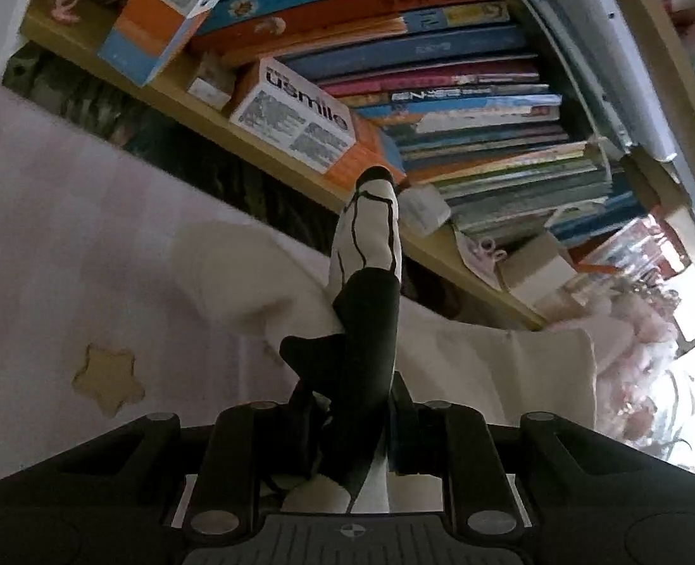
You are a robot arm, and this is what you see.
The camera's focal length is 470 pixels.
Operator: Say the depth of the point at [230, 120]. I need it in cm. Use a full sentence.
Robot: The estimated depth of the point at [230, 120] from the camera is 31.4 centimeters.
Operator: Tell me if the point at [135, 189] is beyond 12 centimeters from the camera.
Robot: Yes.
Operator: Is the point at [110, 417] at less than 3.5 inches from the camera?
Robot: No.
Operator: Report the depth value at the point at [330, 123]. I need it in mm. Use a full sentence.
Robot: In this image, the depth of the point at [330, 123] is roughly 332 millimeters.
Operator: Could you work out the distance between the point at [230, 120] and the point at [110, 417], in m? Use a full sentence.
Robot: The point at [230, 120] and the point at [110, 417] sit about 0.216 meters from each other.
